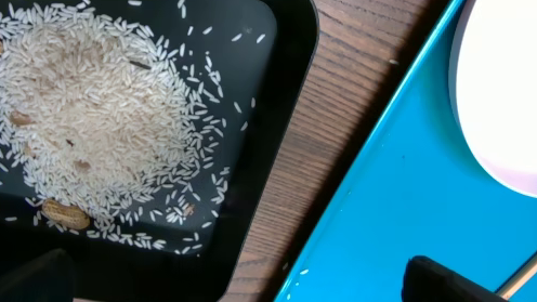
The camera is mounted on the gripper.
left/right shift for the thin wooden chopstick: 22.8 cm to the right.
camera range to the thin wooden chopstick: 26.8 cm.
